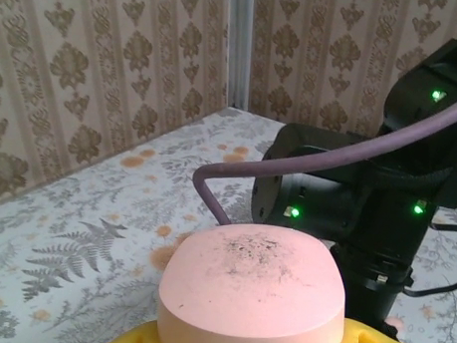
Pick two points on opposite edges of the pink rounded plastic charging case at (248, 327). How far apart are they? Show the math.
True span: about 3.4 cm
Endpoints: (158, 327), (342, 327)
Span in pixels = 342 - 158 = 184 px
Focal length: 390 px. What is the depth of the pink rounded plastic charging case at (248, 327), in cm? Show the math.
Distance from the camera = focal length * true span / span in pixels = 390 * 3.4 / 184 = 7.2 cm
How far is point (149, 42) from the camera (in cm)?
72.9
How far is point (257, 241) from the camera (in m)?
0.089
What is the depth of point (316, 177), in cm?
24.0
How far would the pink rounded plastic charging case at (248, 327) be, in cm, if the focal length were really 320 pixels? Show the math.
Distance from the camera = focal length * true span / span in pixels = 320 * 3.4 / 184 = 5.9 cm
